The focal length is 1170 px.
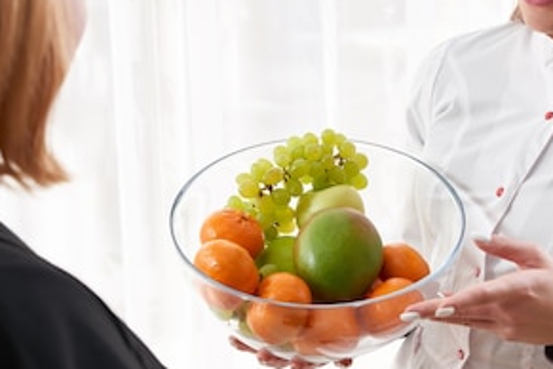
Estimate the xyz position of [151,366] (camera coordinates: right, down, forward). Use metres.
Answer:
(-0.09, 0.13, 0.83)

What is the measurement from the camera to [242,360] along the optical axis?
2029 mm

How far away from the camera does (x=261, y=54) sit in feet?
6.62

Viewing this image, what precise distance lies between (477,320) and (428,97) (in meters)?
0.44

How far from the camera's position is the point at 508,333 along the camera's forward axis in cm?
121

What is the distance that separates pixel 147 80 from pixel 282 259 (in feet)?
2.31

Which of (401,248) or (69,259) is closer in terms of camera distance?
(401,248)

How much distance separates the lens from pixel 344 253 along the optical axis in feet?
3.81

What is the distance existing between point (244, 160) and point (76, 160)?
46cm

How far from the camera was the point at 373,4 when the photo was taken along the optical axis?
218cm

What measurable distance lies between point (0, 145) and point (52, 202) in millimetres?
944

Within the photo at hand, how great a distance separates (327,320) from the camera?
114 centimetres

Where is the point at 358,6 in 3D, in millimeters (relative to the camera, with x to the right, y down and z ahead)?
(151, -329, 2161)

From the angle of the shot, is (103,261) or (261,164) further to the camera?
(103,261)

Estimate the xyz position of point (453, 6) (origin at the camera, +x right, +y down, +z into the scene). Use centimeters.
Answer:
(36, -36, 237)

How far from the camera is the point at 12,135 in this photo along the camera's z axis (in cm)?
81

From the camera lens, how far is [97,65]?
1776mm

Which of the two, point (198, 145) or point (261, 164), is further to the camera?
point (198, 145)

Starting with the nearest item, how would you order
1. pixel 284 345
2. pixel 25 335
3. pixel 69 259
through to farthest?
1. pixel 25 335
2. pixel 284 345
3. pixel 69 259

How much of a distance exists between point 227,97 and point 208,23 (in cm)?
16

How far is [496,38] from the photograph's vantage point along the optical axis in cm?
153

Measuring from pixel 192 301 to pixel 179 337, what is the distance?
0.08 metres

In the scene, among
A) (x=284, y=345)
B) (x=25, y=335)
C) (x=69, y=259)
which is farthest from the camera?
(x=69, y=259)
